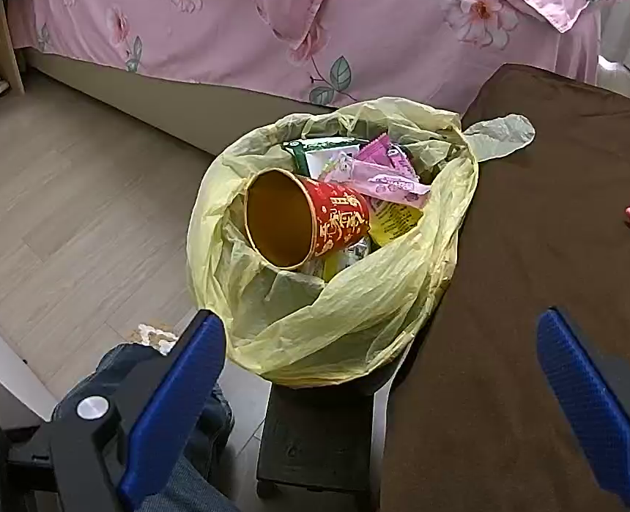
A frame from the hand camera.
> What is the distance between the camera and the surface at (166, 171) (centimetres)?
The surface at (166, 171) lies at roughly 112.3 centimetres from the camera.
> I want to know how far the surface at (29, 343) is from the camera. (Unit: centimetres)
The surface at (29, 343) sits 79.5 centimetres from the camera.
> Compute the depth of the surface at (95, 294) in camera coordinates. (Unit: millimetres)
Along the camera's viewing axis, the surface at (95, 294) is 883 millimetres out.
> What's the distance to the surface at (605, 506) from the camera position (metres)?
In camera coordinates, the surface at (605, 506) has a depth of 0.191 metres.
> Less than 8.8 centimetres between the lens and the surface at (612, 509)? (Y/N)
N
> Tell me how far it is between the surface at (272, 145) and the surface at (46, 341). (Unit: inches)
Measured in 3D, the distance from the surface at (272, 145) to the surface at (46, 341) is 27.6 inches.
